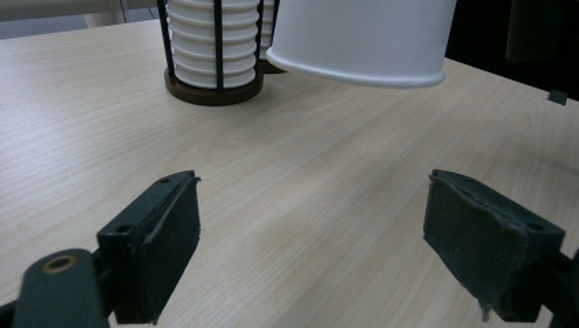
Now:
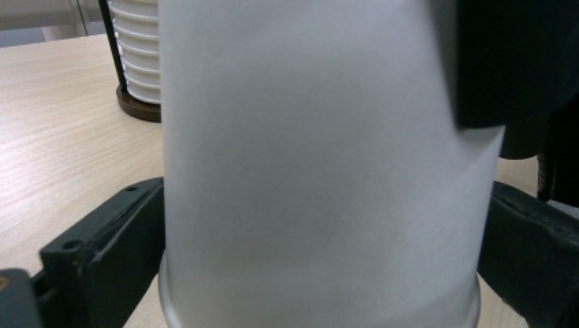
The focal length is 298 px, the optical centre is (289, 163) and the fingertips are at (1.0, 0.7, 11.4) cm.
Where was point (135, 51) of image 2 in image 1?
[187, 36]
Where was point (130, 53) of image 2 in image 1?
[180, 38]
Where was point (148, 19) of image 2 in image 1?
[201, 5]
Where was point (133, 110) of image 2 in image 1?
[179, 92]
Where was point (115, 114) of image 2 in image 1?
[163, 96]
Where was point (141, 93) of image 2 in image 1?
[188, 77]
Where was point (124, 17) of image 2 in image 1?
[178, 2]
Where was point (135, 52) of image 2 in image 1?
[186, 37]
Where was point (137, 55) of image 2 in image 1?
[187, 40]
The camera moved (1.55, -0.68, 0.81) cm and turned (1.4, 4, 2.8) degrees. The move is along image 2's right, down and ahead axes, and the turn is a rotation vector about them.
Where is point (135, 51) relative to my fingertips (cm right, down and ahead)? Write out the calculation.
In image 1: (187, 36)
Lens distortion: small
Corrected for the turn = (187, 36) rotated by (-1.4, -4, -2.8) degrees = (158, 47)
Disparity in x = 158 - 135 = 23 px
Pixels from centre = 158 - 289 = -131 px
Depth = (focal length * move right - pixels from centre * move ahead) / disparity = (298 * 1.55 - (-131) * 0.81) / 23 = (461.9 - (-106.11)) / 23 = 568.01 / 23 = 24.7 cm
Right of the camera ≈ -12.9 cm
Down from the camera ≈ -9.4 cm
From the fingertips = (right, down, depth) - fingertips = (-12.9, -9.4, 24.7) - (1.0, 0.7, 11.4) = (-13.9, -10.1, 13.3) cm
Between the fingers? no
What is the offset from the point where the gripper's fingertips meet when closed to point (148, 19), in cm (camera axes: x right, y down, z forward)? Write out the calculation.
In image 1: (201, 5)
Lens distortion: small, but the shift is too small to rely on once the turn is undone
Estimated depth ≈ 23.4 cm
Right of the camera ≈ -11.3 cm
Down from the camera ≈ -11.5 cm
From the fingertips = (right, down, depth) - fingertips = (-11.3, -11.5, 23.4) - (1.0, 0.7, 11.4) = (-12.3, -12.2, 12.0) cm
Between the fingers? no
